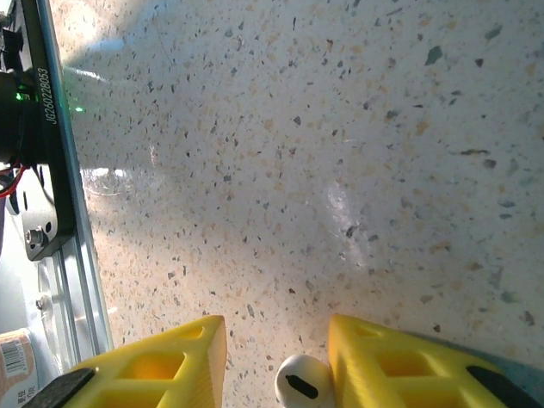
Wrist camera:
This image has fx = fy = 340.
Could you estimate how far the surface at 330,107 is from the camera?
About 9.6 cm.
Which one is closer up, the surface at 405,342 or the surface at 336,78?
The surface at 405,342.
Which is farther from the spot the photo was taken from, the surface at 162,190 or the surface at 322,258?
The surface at 162,190.
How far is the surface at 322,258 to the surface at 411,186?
About 3.2 cm.
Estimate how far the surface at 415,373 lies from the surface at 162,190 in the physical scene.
About 12.0 cm.
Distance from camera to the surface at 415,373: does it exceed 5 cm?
Yes.
